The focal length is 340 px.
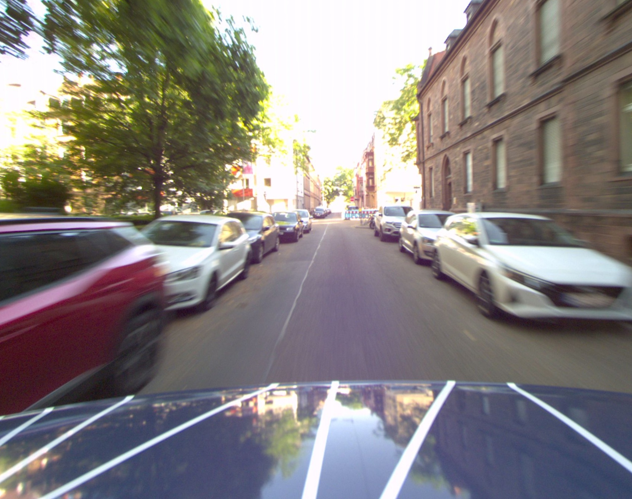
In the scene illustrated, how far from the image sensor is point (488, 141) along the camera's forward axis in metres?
13.4

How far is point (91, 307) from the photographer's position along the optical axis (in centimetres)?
269

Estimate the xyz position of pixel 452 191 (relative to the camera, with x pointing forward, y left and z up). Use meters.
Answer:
(18.19, -7.62, 3.20)

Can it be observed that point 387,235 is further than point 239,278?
Yes

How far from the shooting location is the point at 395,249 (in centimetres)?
1311

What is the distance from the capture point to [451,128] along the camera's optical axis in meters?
17.7

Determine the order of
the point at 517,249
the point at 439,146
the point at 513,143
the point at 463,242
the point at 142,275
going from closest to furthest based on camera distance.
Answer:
the point at 142,275
the point at 517,249
the point at 463,242
the point at 513,143
the point at 439,146

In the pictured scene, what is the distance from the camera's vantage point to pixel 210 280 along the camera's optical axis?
567 centimetres

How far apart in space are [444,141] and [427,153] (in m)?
3.86

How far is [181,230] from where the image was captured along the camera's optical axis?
648 centimetres

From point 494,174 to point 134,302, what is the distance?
45.7 feet

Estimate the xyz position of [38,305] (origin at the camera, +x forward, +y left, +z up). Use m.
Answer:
(2.38, 1.77, -0.34)

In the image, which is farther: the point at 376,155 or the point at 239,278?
the point at 376,155

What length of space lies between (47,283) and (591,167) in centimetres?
1011

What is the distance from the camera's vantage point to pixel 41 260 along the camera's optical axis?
2487 mm

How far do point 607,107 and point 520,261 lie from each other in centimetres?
559

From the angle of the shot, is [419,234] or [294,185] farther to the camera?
[294,185]

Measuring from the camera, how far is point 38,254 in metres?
2.49

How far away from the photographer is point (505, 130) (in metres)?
11.9

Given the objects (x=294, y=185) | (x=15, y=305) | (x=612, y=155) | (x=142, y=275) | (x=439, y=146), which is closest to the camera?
(x=15, y=305)

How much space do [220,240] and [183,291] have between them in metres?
1.52

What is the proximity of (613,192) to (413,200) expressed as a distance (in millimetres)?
35394

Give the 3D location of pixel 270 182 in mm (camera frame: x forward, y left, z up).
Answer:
(48971, 6345, 9824)
